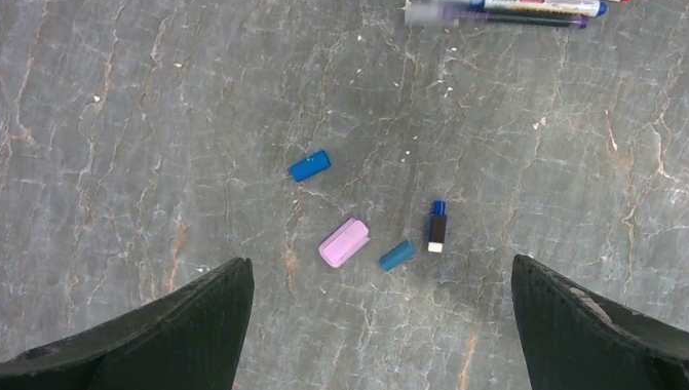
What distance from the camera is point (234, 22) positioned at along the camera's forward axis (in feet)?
1.249

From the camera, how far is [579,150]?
33.8cm

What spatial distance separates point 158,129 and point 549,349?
370 millimetres

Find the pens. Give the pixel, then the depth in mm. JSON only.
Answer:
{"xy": [519, 3], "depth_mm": 336}

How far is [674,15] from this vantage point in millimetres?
321

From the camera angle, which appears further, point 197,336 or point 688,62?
point 688,62

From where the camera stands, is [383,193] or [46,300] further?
[46,300]

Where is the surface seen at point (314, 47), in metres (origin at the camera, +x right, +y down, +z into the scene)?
(-0.023, -0.120, 0.370)

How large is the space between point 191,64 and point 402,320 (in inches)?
10.99

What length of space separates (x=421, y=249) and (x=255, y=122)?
17.5 cm

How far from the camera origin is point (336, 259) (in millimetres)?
358

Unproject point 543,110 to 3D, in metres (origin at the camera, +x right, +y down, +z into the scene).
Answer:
(0.158, -0.067, 0.341)

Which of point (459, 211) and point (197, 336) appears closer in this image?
point (197, 336)

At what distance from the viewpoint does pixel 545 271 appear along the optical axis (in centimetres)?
11.8

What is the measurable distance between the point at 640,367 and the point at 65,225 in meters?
0.457

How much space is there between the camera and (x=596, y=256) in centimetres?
33.9

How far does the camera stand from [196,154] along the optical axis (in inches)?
15.42

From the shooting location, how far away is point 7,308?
16.90 inches
